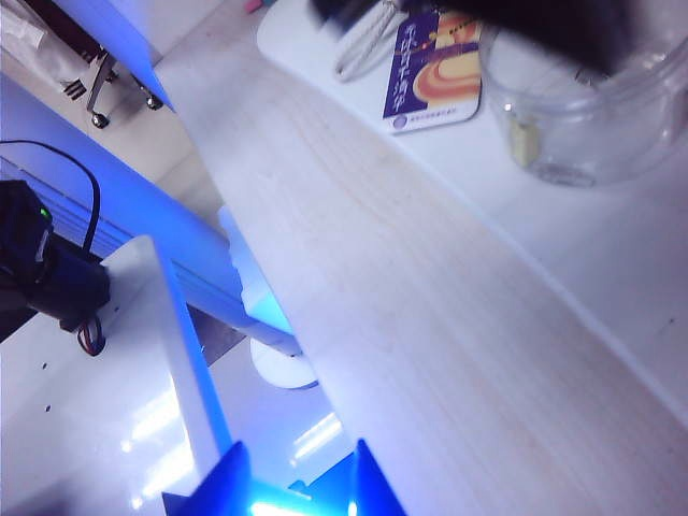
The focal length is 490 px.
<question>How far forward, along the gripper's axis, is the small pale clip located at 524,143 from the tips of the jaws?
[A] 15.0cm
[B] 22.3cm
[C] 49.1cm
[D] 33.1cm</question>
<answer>B</answer>
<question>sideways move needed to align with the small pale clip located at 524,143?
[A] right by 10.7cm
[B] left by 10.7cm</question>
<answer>A</answer>
